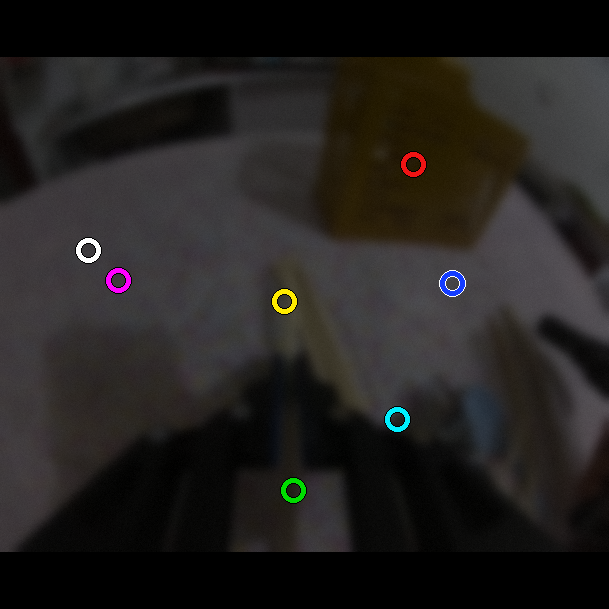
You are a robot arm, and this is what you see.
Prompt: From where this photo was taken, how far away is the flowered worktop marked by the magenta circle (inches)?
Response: 5.7

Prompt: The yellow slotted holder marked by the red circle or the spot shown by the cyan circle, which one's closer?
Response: spot shown by the cyan circle

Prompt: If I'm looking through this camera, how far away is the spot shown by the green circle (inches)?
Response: 4.0

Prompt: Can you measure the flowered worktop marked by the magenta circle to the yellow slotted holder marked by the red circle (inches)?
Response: 8.3

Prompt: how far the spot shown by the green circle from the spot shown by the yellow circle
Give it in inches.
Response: 4.1

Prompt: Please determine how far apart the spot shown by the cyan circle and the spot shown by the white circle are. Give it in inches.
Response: 9.5

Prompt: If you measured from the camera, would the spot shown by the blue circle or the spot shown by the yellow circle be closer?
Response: spot shown by the yellow circle

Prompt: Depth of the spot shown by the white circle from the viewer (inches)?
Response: 6.0

